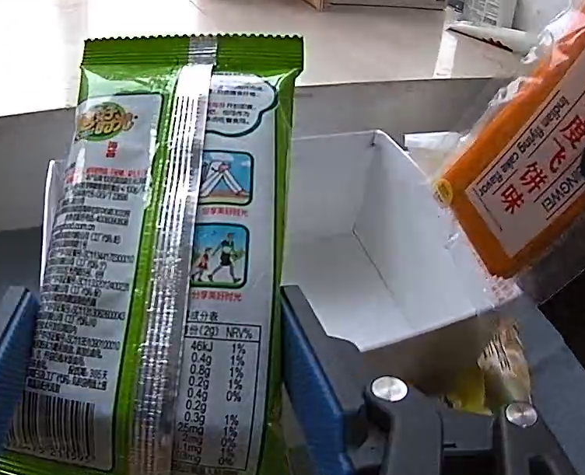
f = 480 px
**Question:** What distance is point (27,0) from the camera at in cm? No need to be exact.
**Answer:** approx. 63 centimetres

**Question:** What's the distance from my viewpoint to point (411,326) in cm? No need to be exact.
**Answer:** approx. 41 centimetres

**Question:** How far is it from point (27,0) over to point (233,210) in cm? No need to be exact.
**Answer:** approx. 77 centimetres

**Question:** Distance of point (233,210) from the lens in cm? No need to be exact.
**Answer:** approx. 12 centimetres

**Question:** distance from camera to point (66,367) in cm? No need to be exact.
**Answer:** approx. 10 centimetres

